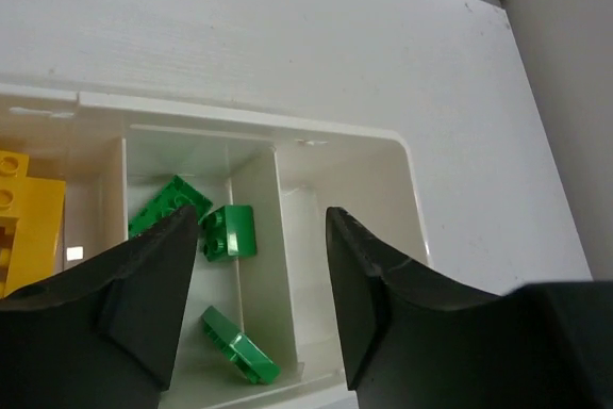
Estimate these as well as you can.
Of the green lego at (258, 367) and the green brick at (178, 194), the more distant from the viewpoint is the green brick.
Going straight from the green lego at (258, 367) to the green brick at (178, 194) covers 11 centimetres.
